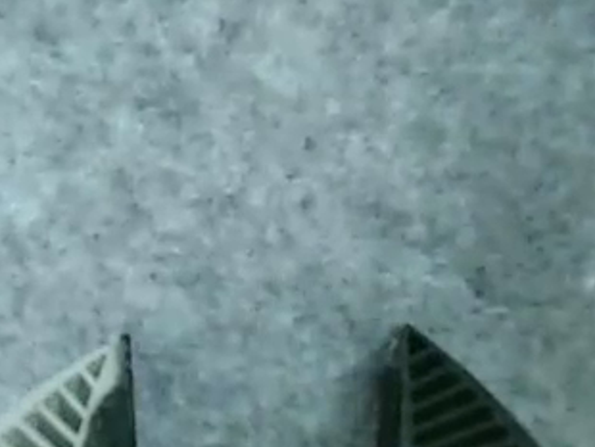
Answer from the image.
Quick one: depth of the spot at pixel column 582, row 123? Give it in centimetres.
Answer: 12.1 centimetres
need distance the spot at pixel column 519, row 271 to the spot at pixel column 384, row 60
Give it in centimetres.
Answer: 3.5 centimetres
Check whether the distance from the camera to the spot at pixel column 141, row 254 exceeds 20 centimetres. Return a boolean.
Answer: false
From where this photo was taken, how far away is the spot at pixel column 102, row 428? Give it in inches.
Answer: 4.0 inches
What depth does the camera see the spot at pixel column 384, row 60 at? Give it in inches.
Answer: 4.5 inches
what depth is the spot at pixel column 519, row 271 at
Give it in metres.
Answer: 0.123 metres
